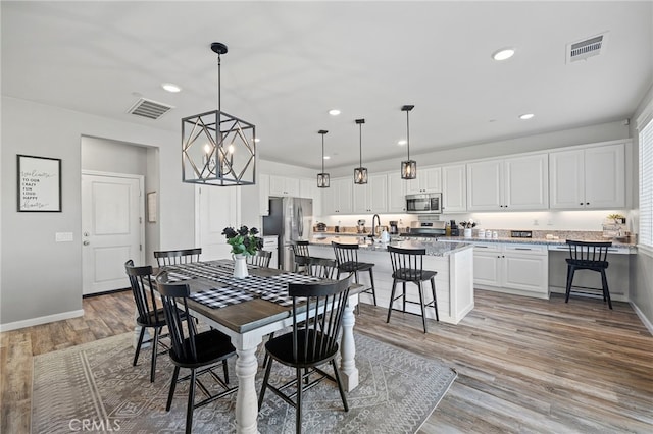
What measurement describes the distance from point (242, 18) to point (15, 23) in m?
1.67

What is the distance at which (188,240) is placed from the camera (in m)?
4.93

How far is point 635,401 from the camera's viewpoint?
2.05 meters

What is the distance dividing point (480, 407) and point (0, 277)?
16.5 feet

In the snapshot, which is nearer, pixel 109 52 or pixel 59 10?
pixel 59 10

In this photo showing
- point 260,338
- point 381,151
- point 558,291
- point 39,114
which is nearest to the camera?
point 260,338

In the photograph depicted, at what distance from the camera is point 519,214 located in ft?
17.5

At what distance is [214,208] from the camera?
5.34 meters

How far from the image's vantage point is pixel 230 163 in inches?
103

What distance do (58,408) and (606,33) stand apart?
4885 mm

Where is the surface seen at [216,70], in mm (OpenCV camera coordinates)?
(-1059, -1413, 2826)

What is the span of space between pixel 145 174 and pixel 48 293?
2.48 m

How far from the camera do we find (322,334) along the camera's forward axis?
70.7 inches

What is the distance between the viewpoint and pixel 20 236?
351cm

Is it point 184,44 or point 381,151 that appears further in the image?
point 381,151

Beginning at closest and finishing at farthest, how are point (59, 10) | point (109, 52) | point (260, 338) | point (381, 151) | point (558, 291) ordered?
point (260, 338)
point (59, 10)
point (109, 52)
point (558, 291)
point (381, 151)

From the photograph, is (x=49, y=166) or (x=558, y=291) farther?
(x=558, y=291)

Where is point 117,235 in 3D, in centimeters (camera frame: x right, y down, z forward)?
(-366, 33, 513)

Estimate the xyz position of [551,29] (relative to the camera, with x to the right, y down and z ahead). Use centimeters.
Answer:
(171, -143, 223)

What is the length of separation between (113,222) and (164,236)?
48.7 inches

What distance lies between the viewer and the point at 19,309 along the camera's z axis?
3492 millimetres

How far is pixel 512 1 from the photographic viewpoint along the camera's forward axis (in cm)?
195

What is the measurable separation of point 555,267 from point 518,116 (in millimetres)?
2605
